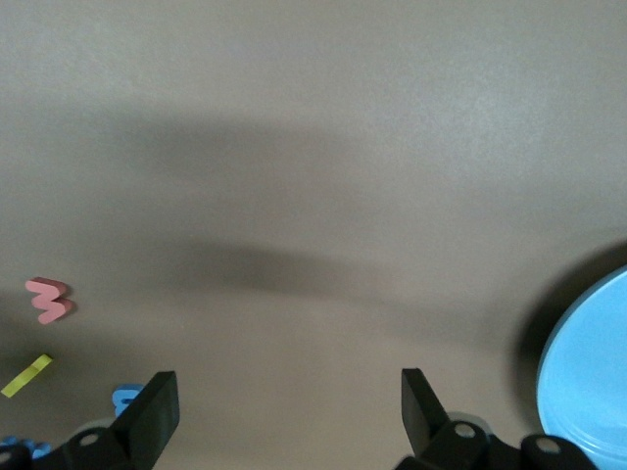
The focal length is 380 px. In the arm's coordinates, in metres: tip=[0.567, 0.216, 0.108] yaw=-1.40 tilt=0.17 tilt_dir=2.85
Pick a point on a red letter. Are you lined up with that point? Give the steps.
Red letter: at (49, 301)
Where the gripper would land: (310, 278)
Gap right in the picture ~ -0.195 m
Gap up in the picture ~ -0.017 m
Picture right, in the arm's axes = (cos(yaw), sin(yaw)) = (cos(-1.40), sin(-1.40)) = (0.170, -0.985)
Picture up, in the arm's axes = (-sin(yaw), cos(yaw)) = (0.985, 0.170)
Move = gap right * picture right + gap up * picture up = -0.195 * (0.170, -0.985) + (-0.017) * (0.985, 0.170) = (-0.050, 0.189) m
New position = tip + move = (0.567, 0.216) + (-0.050, 0.189) = (0.517, 0.405) m
Length of the move = sqrt((-0.050)**2 + 0.189**2) = 0.196 m
Lined up (within 0.02 m)? 0.196 >= 0.02, so no
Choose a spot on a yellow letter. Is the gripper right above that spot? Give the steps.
Yellow letter: at (26, 374)
Where the gripper would land: (310, 278)
Gap right in the picture ~ -0.220 m
Gap up in the picture ~ -0.076 m
Picture right, in the arm's axes = (cos(yaw), sin(yaw)) = (cos(-1.40), sin(-1.40)) = (0.170, -0.985)
Picture up, in the arm's axes = (-sin(yaw), cos(yaw)) = (0.985, 0.170)
Move = gap right * picture right + gap up * picture up = -0.220 * (0.170, -0.985) + (-0.076) * (0.985, 0.170) = (-0.112, 0.204) m
New position = tip + move = (0.567, 0.216) + (-0.112, 0.204) = (0.455, 0.420) m
Length of the move = sqrt((-0.112)**2 + 0.204**2) = 0.233 m
Lined up (within 0.02 m)? 0.233 >= 0.02, so no
